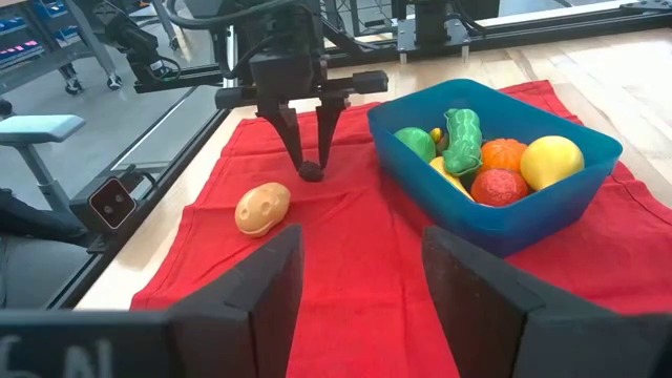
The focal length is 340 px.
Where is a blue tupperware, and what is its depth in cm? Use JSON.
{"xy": [502, 229], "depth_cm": 23.0}
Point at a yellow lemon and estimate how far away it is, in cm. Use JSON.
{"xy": [551, 159], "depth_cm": 25.7}
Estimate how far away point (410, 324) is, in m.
0.232
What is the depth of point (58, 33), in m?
3.549
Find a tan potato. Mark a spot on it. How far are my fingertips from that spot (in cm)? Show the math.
Where the fingertips would meet: pixel (367, 245), depth ≈ 10.9 cm
Tan potato: pixel (263, 206), depth ≈ 31.6 cm
Ahead = object depth − fingertip depth = 31.6 − 10.9 = 20.7 cm
Right of the fingertips ≈ -7.7 cm
Down from the fingertips ≈ -0.2 cm
Total distance = √(ahead² + right² + down²) = √(20.7² + (-7.7)² + (-0.2)²) = 22.1 cm
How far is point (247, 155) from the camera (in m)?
0.456
